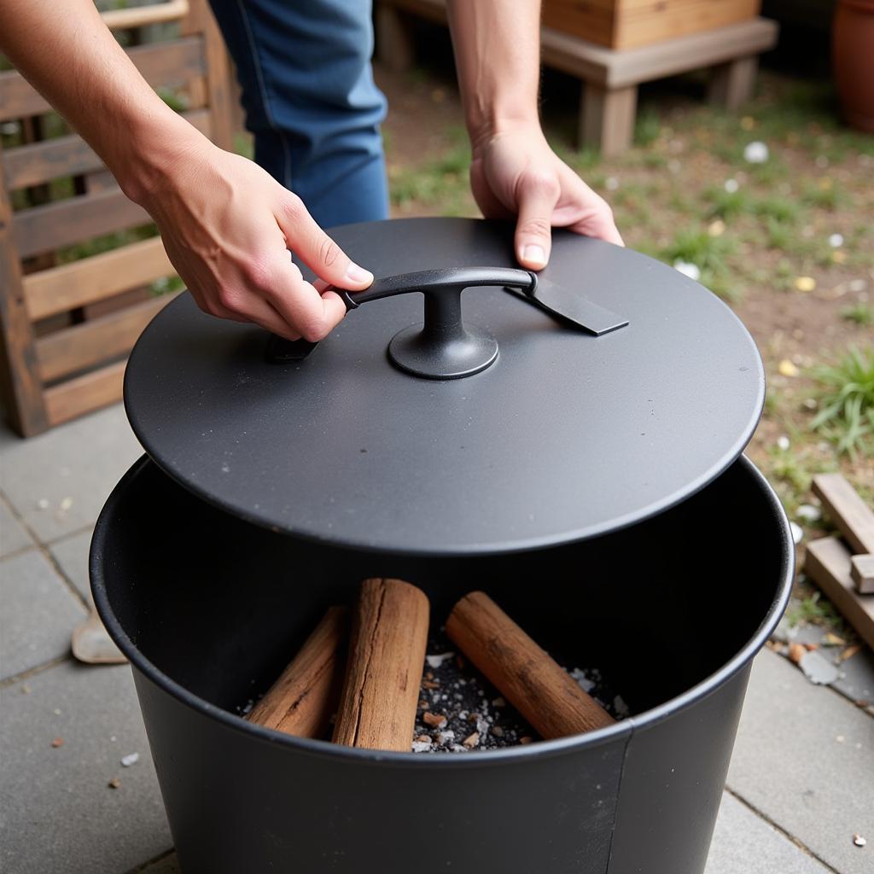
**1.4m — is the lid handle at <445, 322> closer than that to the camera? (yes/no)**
Yes

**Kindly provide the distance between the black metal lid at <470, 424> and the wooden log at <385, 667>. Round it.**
0.23m

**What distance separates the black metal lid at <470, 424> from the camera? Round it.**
0.87m

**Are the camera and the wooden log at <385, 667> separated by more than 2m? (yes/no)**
No

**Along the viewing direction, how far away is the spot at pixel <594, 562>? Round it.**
1.10m

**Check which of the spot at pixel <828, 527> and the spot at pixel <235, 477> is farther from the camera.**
The spot at pixel <828, 527>

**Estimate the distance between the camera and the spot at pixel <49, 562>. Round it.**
1.39m

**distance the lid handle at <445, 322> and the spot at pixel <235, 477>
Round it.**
0.16m

